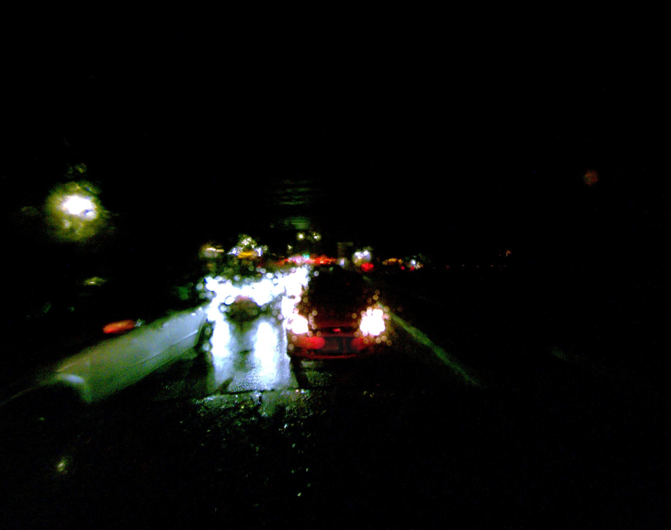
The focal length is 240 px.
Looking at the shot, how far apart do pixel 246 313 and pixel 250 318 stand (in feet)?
0.81

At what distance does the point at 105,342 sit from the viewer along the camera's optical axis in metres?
2.37

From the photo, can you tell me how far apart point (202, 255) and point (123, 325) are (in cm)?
2120

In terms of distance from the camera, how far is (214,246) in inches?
936

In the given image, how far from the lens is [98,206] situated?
520 inches

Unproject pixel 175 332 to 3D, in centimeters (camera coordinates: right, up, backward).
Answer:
(-241, -98, -354)

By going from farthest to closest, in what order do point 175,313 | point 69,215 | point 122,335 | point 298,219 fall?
1. point 298,219
2. point 69,215
3. point 175,313
4. point 122,335

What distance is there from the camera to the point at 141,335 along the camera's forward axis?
2893mm

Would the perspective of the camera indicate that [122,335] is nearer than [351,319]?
Yes

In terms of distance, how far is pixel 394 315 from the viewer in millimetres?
6891

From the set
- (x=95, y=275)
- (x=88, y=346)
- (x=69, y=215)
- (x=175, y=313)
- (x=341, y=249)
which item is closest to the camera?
(x=88, y=346)

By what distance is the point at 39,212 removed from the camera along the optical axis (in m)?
9.48

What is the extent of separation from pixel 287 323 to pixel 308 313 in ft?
1.31

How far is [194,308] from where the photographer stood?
423 centimetres

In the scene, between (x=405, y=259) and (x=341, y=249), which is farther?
(x=405, y=259)

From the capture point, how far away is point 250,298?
324 inches

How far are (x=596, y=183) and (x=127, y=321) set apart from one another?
5.49 m

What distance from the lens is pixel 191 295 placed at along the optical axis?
4350 mm

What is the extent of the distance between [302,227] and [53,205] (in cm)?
1449

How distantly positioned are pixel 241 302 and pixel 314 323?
17.6 feet

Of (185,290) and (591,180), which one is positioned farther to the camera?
(185,290)

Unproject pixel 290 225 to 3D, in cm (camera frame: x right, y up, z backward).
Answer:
(-398, 364, -2031)

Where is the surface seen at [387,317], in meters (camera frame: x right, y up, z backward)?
(1.56, -1.51, -7.18)
